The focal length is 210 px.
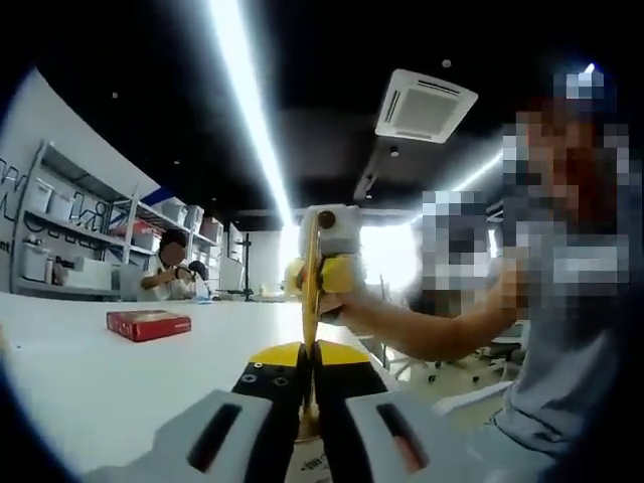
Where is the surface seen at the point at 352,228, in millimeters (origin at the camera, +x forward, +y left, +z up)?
(252, -45, 17)

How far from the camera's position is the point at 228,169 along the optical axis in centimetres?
305.6

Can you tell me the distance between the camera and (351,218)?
0.254 meters

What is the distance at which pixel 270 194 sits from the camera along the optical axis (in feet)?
13.233

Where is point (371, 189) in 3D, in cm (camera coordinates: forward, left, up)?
(390.2, -109.4, 103.7)

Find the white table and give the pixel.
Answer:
(121, 372)

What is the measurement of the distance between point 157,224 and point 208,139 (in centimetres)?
167.0

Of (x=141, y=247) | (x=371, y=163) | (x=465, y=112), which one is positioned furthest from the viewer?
(x=371, y=163)

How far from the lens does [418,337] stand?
0.955 ft

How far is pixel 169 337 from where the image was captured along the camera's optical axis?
1.396 ft

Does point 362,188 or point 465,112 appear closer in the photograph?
point 465,112

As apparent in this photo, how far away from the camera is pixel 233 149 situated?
2.577m

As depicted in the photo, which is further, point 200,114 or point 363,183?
point 363,183

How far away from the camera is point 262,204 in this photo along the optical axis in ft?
14.658

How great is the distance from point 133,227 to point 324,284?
3487 mm

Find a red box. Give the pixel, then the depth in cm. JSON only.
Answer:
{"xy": [149, 323], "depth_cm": 37.4}

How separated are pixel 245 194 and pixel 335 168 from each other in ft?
6.116

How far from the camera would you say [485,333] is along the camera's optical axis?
0.838 ft

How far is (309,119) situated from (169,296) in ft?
7.506
